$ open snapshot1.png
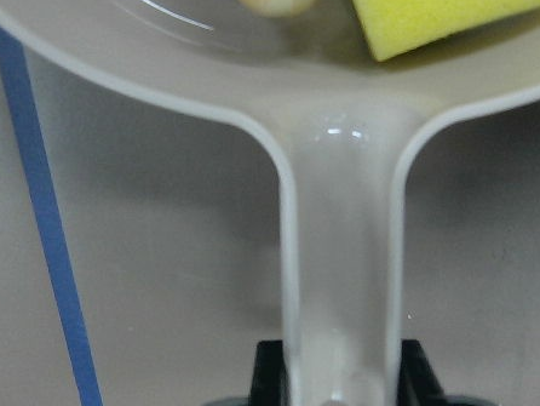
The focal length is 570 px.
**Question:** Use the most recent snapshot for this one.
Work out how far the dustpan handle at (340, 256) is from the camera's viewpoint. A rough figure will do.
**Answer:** 16 centimetres

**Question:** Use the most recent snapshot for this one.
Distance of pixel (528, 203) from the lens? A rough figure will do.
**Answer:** 21 centimetres

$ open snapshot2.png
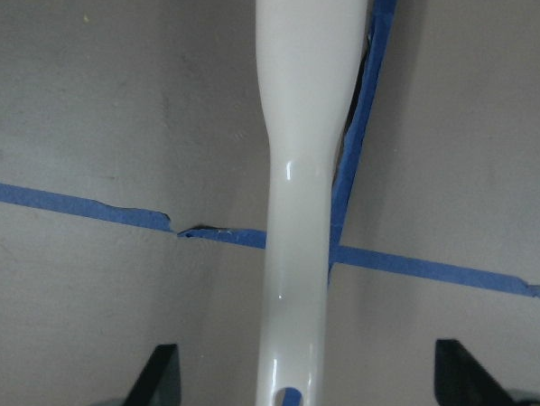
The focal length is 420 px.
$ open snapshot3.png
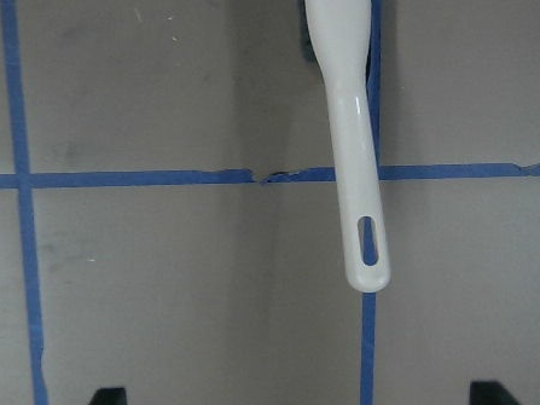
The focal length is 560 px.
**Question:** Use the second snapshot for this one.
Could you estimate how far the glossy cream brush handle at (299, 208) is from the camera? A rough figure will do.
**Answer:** 15 centimetres

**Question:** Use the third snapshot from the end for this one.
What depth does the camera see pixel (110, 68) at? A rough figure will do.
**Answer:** 15 centimetres

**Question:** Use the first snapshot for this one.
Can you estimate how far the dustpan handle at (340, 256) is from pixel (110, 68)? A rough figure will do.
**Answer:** 8 centimetres

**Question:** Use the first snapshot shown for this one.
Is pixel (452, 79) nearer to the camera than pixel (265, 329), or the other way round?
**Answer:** pixel (452, 79)

